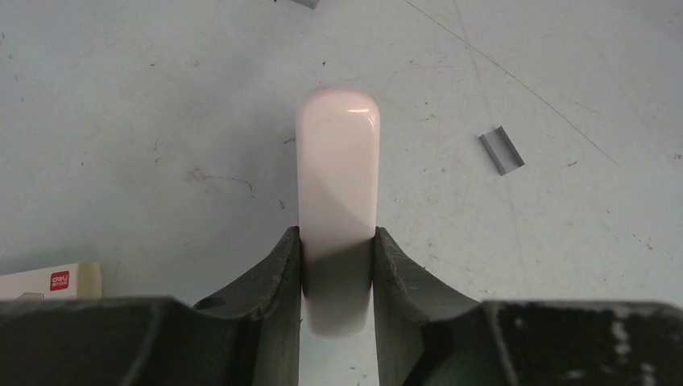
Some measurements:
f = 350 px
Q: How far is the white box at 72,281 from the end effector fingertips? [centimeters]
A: 13.0
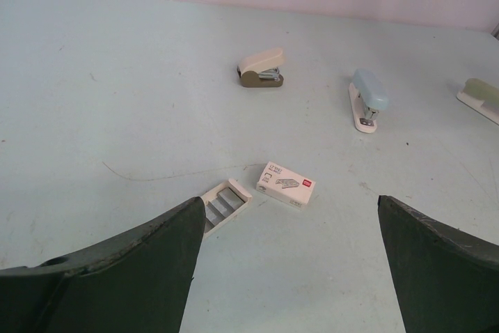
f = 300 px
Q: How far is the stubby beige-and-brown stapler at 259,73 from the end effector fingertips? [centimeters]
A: 30.6
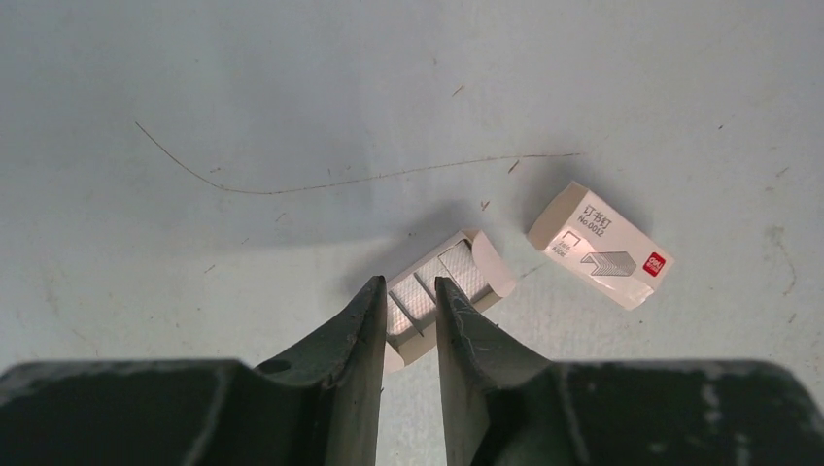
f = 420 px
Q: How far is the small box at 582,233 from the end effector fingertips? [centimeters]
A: 7.0
